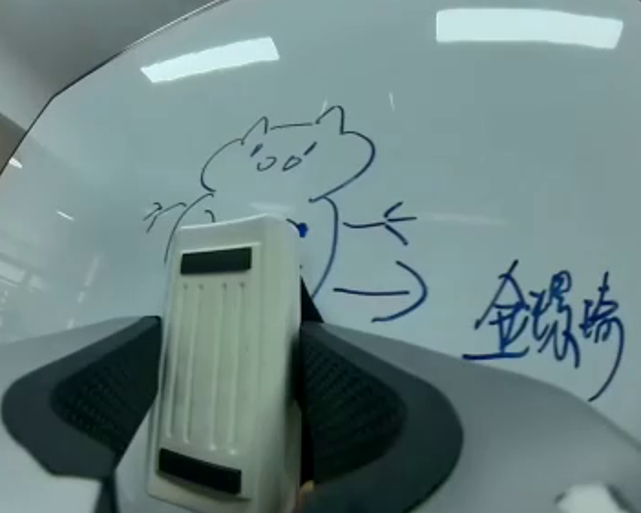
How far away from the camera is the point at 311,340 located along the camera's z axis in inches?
3.67

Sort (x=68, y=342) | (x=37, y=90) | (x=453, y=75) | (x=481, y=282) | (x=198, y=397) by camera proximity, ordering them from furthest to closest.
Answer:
(x=37, y=90), (x=453, y=75), (x=481, y=282), (x=198, y=397), (x=68, y=342)

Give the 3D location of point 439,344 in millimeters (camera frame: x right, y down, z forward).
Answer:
(45, 33, 108)

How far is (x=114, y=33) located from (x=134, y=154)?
6.757 feet

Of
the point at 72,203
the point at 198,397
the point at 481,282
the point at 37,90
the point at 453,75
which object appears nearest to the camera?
the point at 198,397

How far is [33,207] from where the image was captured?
9.63 inches

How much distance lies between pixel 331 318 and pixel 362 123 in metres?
0.106

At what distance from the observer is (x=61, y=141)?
0.988ft

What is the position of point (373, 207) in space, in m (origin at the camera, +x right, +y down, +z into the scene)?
(0.025, -0.022, 0.132)

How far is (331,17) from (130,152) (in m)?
0.234

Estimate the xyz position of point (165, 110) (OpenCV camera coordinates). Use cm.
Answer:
(-15.0, -14.4, 21.7)

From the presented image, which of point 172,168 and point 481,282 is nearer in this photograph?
point 481,282

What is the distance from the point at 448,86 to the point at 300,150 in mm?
95

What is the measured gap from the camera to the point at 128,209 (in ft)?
0.590

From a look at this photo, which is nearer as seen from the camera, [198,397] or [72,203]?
[198,397]

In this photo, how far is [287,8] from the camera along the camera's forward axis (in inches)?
8.93

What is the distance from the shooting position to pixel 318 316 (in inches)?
4.79

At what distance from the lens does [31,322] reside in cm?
16.6

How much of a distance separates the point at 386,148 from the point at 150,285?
0.157 metres

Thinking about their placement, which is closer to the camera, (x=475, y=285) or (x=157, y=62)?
(x=475, y=285)

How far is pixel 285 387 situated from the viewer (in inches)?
3.68

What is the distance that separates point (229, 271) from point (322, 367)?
0.045 metres

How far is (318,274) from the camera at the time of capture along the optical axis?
12.9 cm
